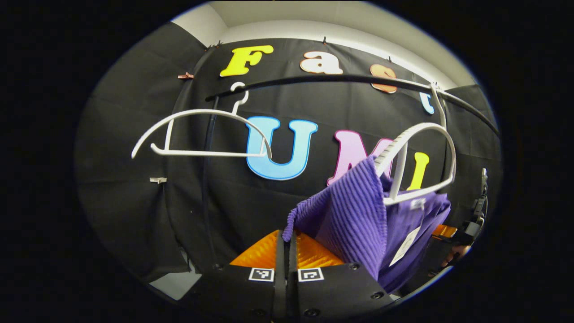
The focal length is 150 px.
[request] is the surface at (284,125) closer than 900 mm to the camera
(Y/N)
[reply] Y
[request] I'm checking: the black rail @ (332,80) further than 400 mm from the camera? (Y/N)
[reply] N
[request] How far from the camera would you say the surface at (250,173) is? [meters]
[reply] Approximately 0.626 m
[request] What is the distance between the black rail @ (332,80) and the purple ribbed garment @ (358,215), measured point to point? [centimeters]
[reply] Approximately 21.9 cm
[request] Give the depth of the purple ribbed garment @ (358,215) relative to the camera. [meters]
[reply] Approximately 0.079 m
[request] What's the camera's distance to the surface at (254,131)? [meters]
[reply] Approximately 0.615 m
